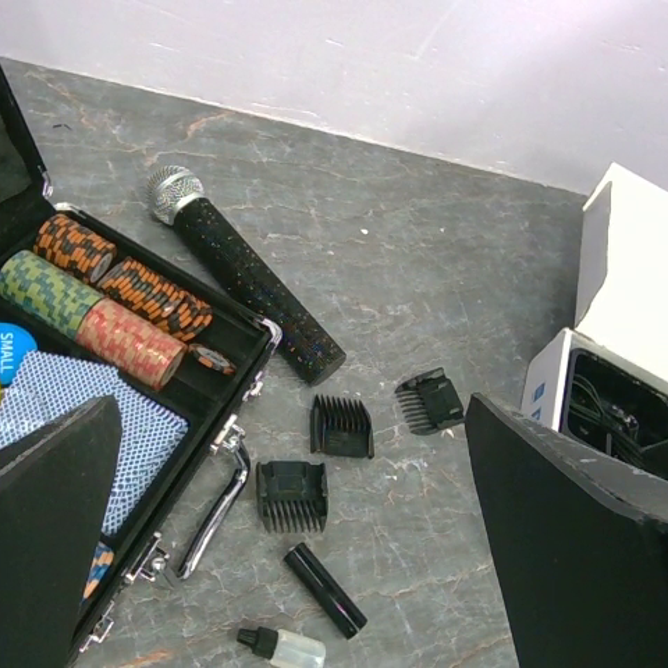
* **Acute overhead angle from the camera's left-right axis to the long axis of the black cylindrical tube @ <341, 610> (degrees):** 44
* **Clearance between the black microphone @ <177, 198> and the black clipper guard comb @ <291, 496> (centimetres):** 6.6
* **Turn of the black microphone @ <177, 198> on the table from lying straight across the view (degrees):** 43
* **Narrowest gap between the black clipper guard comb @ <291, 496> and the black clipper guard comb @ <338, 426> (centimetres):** 1.7
